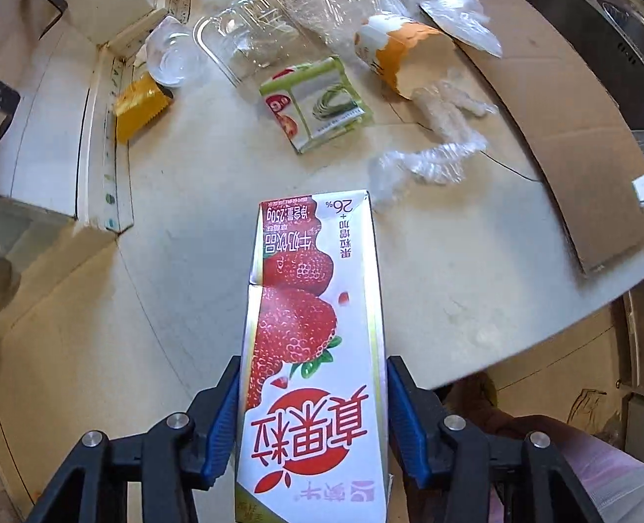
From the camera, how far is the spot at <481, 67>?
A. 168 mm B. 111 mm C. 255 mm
A
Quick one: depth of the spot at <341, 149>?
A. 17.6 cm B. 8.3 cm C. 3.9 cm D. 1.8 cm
A
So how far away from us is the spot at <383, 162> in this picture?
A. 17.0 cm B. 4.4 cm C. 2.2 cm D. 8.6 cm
A
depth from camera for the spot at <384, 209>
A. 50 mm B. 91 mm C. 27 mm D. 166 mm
D
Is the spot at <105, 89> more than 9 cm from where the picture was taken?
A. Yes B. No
A
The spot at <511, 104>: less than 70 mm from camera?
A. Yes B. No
B
